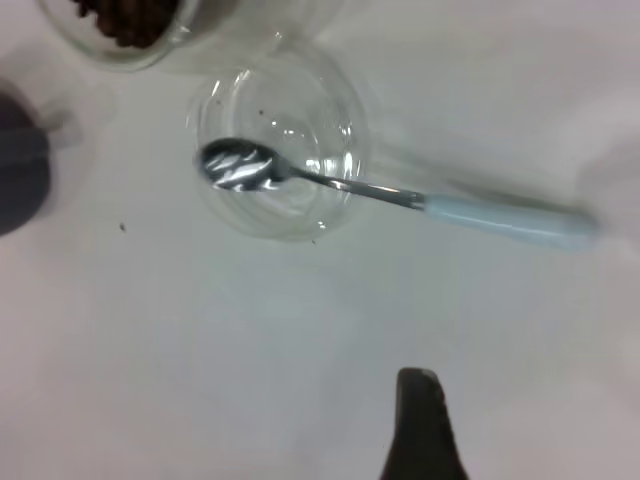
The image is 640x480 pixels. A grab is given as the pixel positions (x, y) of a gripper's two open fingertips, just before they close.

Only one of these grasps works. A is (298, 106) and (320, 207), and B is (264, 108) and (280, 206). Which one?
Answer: B

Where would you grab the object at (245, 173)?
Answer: [[259, 111], [260, 203]]

